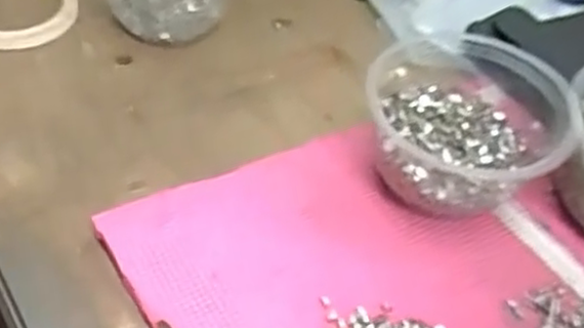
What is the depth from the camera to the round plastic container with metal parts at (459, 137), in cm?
43.9
